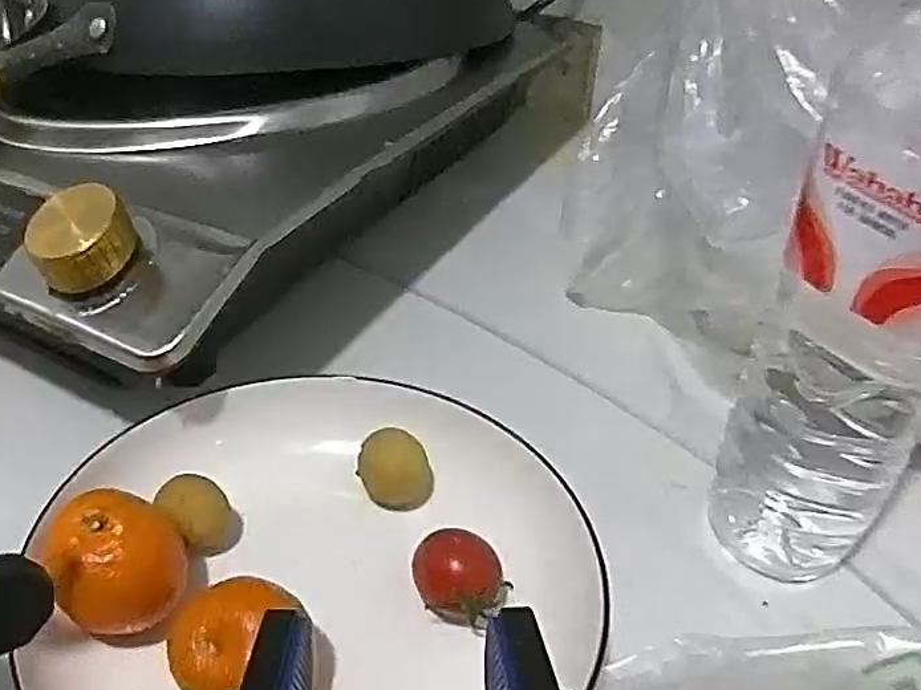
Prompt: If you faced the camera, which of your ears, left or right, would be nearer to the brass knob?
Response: right

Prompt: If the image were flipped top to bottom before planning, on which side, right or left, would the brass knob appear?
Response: left

